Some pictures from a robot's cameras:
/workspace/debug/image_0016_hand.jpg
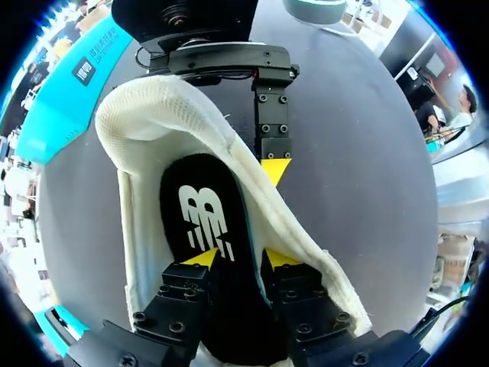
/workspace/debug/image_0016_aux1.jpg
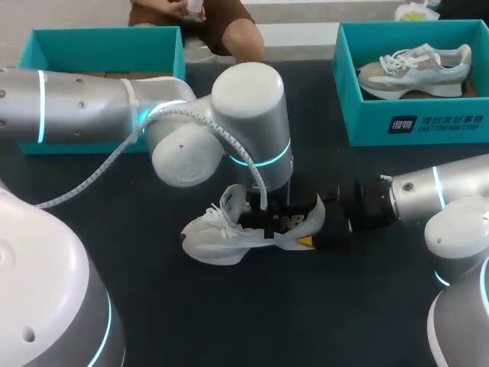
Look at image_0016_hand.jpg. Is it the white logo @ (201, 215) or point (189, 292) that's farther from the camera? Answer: white logo @ (201, 215)
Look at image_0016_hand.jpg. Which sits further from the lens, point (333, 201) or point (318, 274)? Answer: point (333, 201)
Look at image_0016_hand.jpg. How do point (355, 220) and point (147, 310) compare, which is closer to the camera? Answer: point (147, 310)
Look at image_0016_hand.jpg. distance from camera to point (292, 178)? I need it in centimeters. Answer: 14.8
